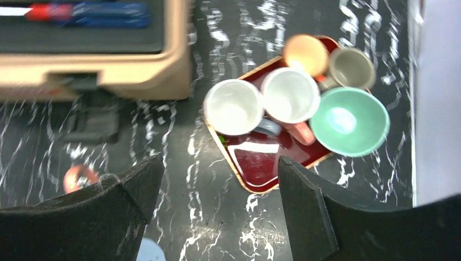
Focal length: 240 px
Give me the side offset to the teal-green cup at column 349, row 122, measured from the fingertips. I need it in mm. right: 190
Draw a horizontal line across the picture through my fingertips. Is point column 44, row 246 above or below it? below
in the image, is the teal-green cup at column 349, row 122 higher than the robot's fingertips yes
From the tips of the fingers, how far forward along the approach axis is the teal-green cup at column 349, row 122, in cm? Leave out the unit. 15.6
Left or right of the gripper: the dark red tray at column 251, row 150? right
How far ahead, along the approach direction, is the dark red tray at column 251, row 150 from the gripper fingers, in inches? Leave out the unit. 5.1
